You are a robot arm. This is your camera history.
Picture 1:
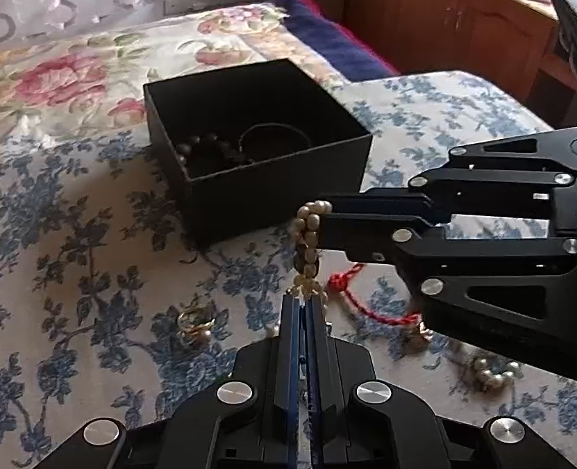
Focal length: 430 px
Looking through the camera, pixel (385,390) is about 3.2 inches away.
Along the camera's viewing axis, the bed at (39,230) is 10.6 inches out.
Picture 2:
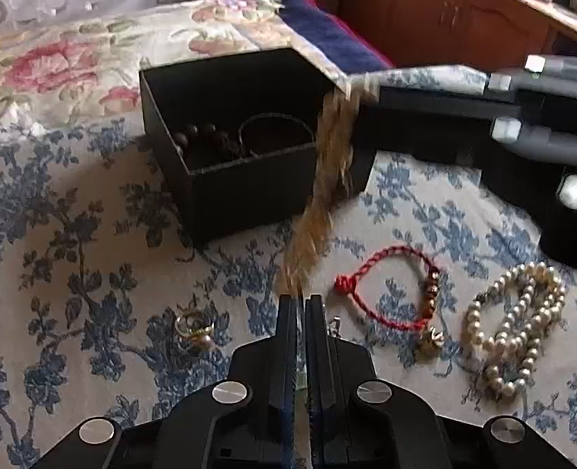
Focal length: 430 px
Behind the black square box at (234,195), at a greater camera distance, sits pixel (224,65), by 2.8 inches.
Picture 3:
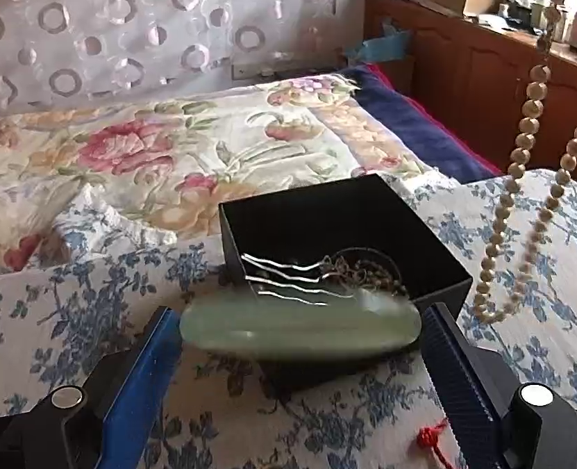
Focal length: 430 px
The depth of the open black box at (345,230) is 13.2 inches.
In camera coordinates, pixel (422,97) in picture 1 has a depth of 17.1 inches.
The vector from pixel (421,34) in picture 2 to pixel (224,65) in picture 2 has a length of 58.4 inches.
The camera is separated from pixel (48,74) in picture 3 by 66.4 inches.
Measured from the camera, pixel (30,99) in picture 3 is 67.5 inches away.
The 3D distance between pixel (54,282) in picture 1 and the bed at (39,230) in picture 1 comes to 2.0 inches.
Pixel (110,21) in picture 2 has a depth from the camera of 43.9 inches.
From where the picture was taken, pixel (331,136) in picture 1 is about 12.6 inches away.
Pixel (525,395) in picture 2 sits 8.1 inches from the camera.
